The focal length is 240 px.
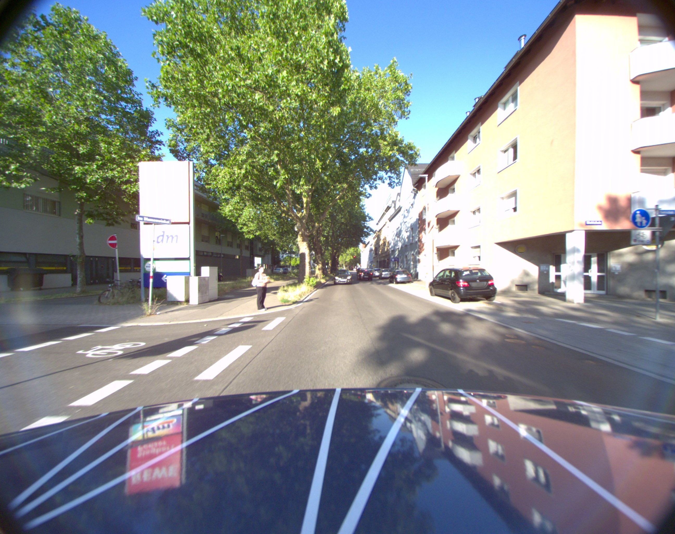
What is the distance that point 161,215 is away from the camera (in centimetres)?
1011

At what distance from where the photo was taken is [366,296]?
541 inches

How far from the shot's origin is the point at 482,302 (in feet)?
36.7

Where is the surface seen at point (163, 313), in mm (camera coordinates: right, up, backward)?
(-6316, -1577, -8525)

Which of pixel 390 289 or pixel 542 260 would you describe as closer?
pixel 542 260

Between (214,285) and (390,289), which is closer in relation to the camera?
(214,285)

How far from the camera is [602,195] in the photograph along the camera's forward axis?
30.4 feet

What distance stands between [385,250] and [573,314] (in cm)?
4792

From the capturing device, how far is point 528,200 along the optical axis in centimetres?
1171

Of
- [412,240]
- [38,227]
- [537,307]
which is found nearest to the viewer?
[537,307]

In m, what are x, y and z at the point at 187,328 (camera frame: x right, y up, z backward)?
(-4.44, -1.71, -6.95)

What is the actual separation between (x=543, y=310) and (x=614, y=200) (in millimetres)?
5136

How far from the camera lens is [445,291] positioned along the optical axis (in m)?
11.5

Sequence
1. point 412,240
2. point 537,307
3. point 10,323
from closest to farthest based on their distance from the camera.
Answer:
point 10,323 < point 537,307 < point 412,240

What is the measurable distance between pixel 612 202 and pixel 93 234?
32.5m

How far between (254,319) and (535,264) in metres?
14.7

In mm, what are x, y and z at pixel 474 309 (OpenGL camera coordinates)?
(5675, -1653, -9901)

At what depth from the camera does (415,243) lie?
103ft

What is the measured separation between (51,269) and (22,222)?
336 cm

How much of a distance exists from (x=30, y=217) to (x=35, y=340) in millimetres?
17142

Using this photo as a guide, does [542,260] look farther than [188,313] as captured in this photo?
Yes

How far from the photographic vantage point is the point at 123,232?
72.4 ft

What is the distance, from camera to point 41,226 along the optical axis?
16.1 m
